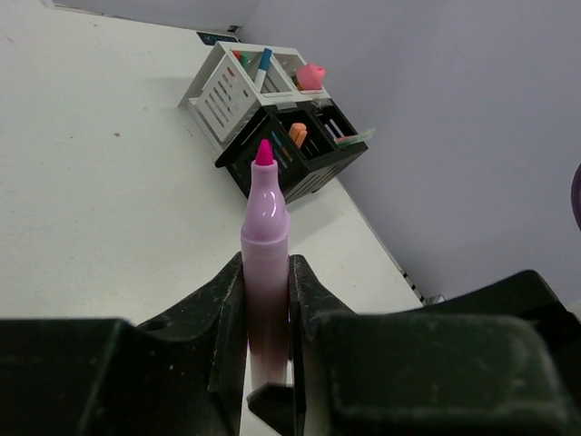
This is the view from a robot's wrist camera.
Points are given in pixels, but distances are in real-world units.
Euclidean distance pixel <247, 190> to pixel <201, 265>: 5.8 inches
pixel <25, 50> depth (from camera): 17.1 inches
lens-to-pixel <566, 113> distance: 21.2 inches
